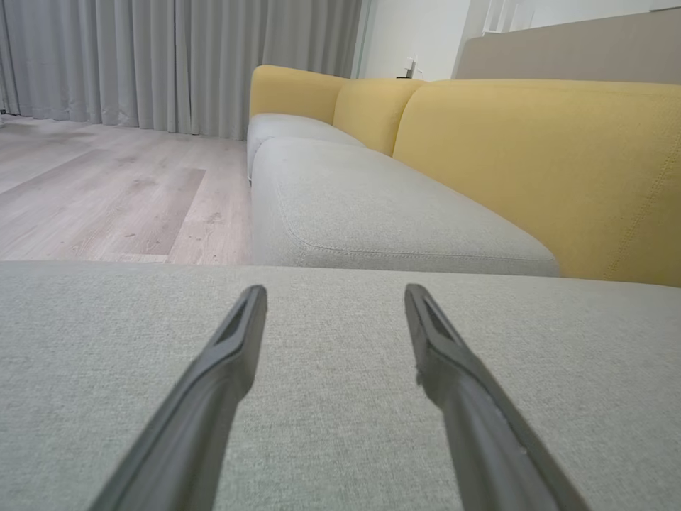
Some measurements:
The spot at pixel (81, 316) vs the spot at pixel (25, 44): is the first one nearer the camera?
Yes
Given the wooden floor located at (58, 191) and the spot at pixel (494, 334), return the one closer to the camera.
The spot at pixel (494, 334)
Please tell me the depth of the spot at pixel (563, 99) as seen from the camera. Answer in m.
0.79 m
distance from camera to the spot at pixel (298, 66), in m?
3.30 m
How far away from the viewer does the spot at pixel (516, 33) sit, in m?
1.36 m
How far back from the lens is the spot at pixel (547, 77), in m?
1.21 m
